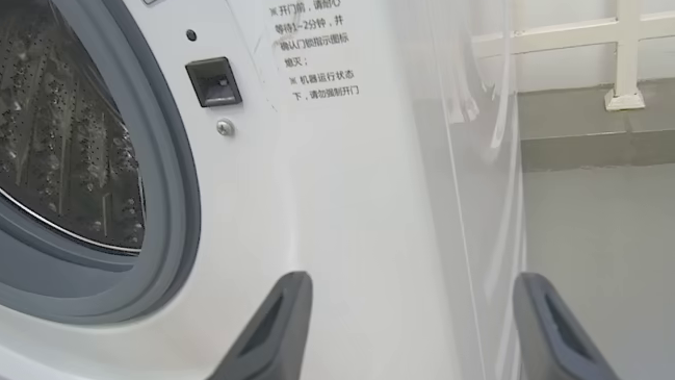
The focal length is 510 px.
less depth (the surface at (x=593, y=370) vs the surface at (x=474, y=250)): surface at (x=593, y=370)
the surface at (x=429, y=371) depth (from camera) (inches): 11
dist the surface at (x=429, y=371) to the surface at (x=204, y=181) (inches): 6
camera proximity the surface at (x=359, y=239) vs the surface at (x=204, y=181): surface at (x=359, y=239)
